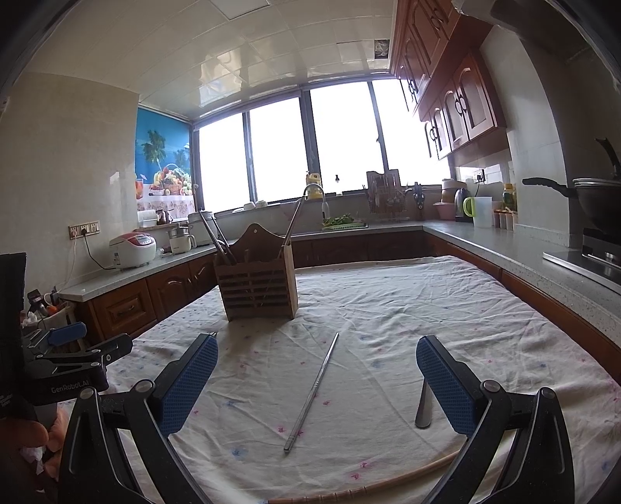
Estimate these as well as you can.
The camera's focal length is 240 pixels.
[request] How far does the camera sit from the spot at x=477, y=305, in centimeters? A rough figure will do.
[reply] About 36cm.
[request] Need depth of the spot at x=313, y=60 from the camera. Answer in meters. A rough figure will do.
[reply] Its depth is about 1.49m.
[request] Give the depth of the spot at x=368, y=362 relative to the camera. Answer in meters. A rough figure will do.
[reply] Around 0.28m.
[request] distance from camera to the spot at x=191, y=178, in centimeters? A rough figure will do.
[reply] It's about 228cm away.
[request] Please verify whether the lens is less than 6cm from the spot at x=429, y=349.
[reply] no
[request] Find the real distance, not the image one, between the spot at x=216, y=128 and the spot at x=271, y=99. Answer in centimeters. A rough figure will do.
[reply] Roughly 72cm in a straight line.
